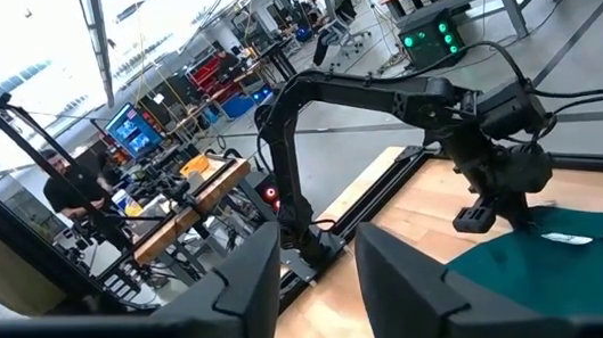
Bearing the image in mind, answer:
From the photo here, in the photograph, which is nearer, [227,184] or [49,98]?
[227,184]

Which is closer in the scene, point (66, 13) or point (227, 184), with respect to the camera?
point (227, 184)

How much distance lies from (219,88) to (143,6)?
1.347m

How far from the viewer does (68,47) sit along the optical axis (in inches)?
154.13

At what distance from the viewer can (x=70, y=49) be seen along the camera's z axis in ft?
13.032

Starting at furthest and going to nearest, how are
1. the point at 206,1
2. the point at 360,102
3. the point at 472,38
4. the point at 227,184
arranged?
the point at 206,1 → the point at 472,38 → the point at 227,184 → the point at 360,102

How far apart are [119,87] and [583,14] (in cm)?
467.3

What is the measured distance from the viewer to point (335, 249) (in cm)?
81.5

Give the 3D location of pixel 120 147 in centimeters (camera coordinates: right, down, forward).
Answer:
(-164.3, -19.5, 328.1)

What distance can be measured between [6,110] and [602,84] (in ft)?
11.010

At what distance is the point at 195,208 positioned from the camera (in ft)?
6.279

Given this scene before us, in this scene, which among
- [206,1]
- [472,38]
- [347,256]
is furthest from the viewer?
[206,1]

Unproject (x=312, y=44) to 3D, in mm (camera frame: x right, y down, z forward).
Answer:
(162, -1824, 5478)

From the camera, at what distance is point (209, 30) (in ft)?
16.133

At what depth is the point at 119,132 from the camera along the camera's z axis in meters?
3.206

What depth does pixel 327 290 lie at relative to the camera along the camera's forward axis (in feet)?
2.463

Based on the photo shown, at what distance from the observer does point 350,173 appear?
3089 mm

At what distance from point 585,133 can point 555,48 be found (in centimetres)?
114.1

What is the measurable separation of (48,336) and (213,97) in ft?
17.054

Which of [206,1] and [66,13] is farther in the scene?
[206,1]

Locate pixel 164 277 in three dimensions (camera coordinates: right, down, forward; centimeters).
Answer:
(-78.9, 62.4, 208.1)

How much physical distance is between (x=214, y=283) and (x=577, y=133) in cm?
232.5

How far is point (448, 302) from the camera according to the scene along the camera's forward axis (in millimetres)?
63
